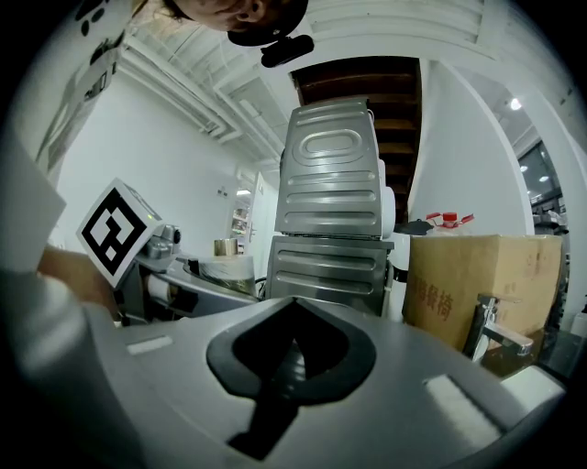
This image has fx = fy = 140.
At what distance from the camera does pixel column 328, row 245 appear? about 53 centimetres
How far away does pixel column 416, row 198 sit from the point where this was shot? about 143 centimetres
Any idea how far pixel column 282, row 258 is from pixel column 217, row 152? about 197 centimetres
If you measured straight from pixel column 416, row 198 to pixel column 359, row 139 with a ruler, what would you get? about 153 centimetres
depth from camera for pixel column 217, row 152 about 166 centimetres
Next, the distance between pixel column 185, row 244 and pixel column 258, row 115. about 173 centimetres
